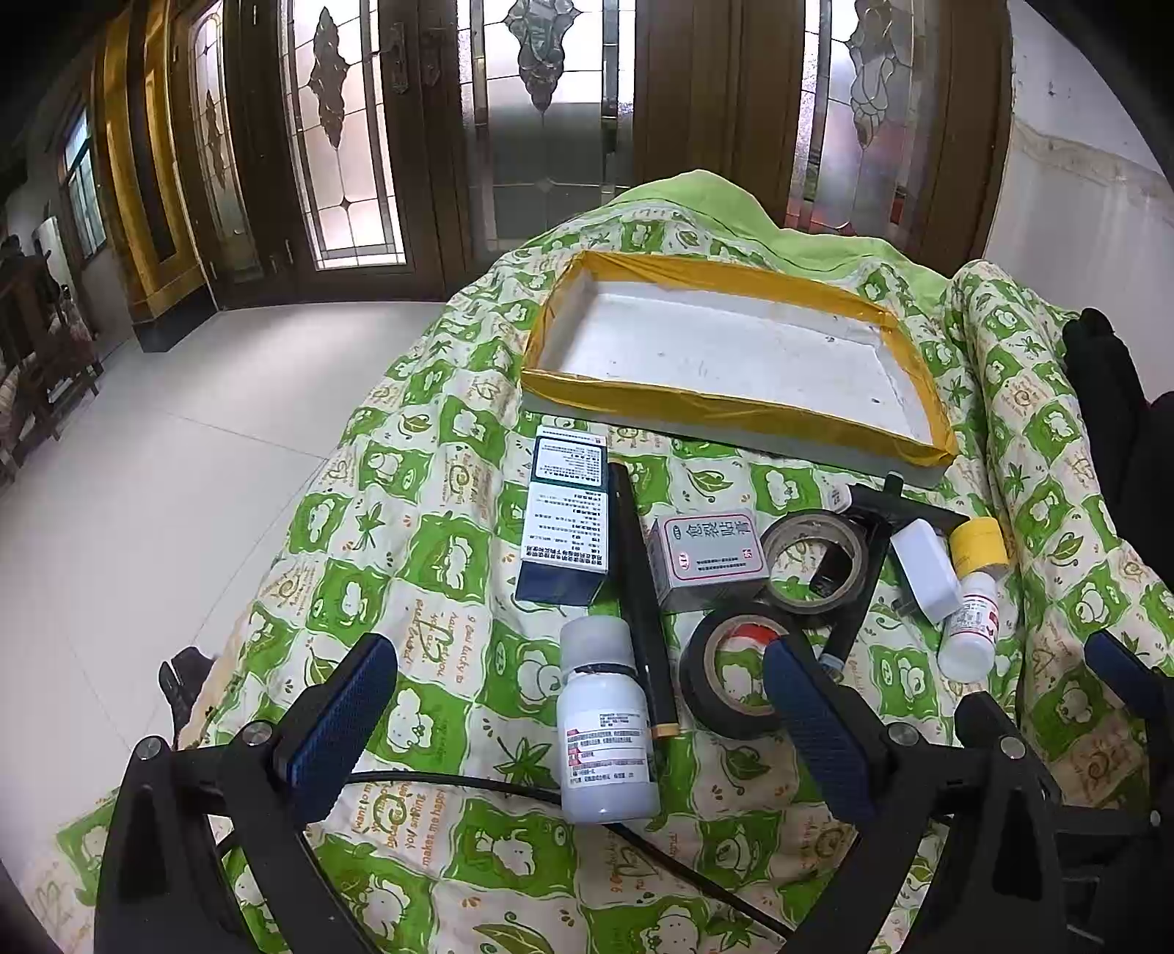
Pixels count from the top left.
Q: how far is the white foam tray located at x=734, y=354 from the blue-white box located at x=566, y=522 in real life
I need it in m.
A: 0.234 metres.
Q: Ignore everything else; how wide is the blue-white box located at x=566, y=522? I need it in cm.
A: 3.5 centimetres.
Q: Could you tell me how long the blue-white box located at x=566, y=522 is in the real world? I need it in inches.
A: 3.2 inches.
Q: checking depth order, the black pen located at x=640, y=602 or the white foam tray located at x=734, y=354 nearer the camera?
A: The black pen.
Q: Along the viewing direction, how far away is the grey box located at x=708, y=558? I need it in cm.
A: 18.1 centimetres.
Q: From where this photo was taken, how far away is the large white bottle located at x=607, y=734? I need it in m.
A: 0.136 metres.
